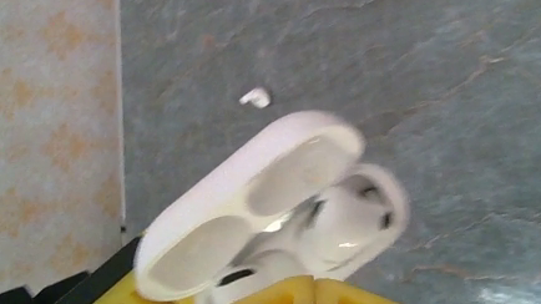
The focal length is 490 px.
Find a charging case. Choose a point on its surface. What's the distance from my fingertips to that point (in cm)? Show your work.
Where the fingertips would meet: at (321, 301), depth ~ 9.3 cm
Charging case: at (293, 206), depth ~ 11.2 cm
Ahead = object depth - fingertip depth = 11.2 - 9.3 = 1.9 cm
Right of the fingertips ~ -0.6 cm
Down from the fingertips ~ -1.5 cm
Total distance = sqrt(ahead**2 + right**2 + down**2) = sqrt(1.9**2 + (-0.6)**2 + (-1.5)**2) = 2.5 cm
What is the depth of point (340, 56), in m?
0.354
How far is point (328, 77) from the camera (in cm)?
36.3
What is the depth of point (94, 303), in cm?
12.1
